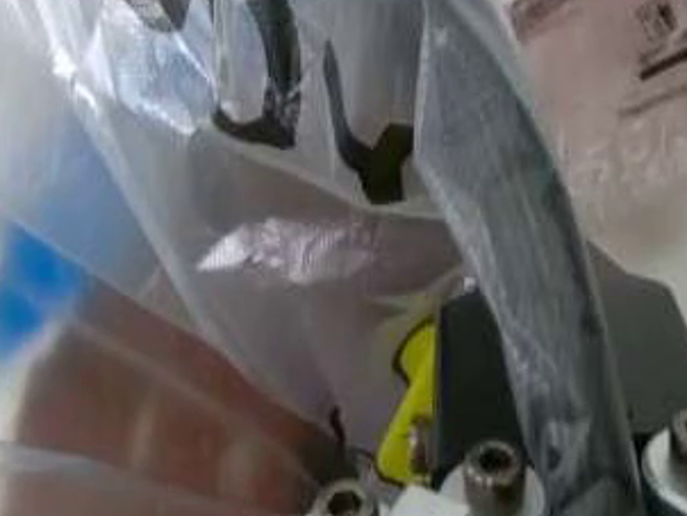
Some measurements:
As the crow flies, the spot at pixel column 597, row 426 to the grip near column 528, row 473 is 10 mm.
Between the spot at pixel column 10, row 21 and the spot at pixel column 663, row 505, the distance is 133 mm.
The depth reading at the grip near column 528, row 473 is 94 mm.
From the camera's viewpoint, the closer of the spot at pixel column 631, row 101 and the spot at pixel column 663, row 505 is the spot at pixel column 663, row 505.
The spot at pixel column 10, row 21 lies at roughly 151 mm from the camera.
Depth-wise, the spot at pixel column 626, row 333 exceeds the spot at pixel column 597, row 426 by 21 mm.
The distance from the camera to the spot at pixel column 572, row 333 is 92 mm.
